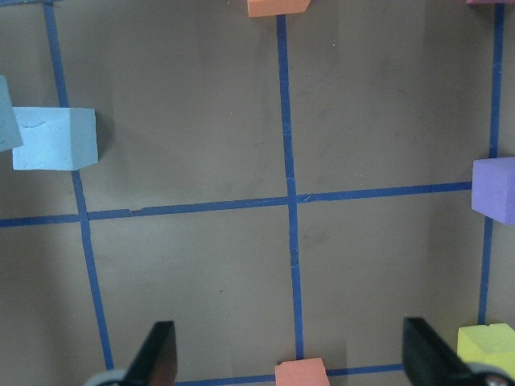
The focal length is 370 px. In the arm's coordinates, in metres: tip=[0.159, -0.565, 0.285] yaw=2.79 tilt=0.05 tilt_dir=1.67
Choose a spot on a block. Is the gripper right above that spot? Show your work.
Block: pixel (59, 136)
Going straight down, the gripper lands at: (264, 204)
Offset right in the image ~ -0.196 m
Offset up in the image ~ 0.084 m
Image right, in the arm's axes = (cos(yaw), sin(yaw)) = (cos(2.79), sin(2.79)) = (-0.939, 0.344)
Image up, in the arm's axes = (-sin(yaw), cos(yaw)) = (-0.344, -0.939)
Move = offset right * image right + offset up * image up = -0.196 * (-0.939, 0.344) + 0.084 * (-0.344, -0.939) = (0.155, -0.146) m
New position = tip + move = (0.159, -0.565) + (0.155, -0.146) = (0.314, -0.711) m
Length of the move = sqrt(0.155**2 + (-0.146)**2) = 0.213 m
Lined up (within 0.02 m)? 0.213 >= 0.02, so no
